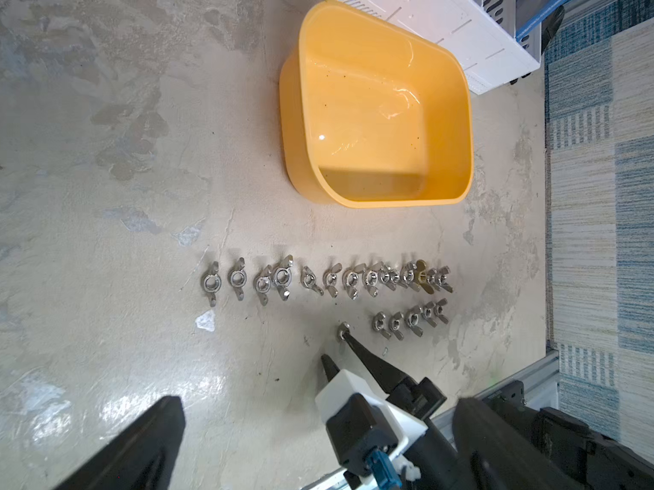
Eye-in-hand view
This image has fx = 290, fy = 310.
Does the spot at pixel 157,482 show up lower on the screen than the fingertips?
yes
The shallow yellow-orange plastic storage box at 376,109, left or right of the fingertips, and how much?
right by 6.6 centimeters
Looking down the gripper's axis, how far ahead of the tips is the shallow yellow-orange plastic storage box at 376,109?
about 32.4 centimeters
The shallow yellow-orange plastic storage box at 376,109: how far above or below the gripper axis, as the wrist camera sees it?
up by 7.2 centimeters
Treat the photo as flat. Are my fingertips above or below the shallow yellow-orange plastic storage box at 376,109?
below
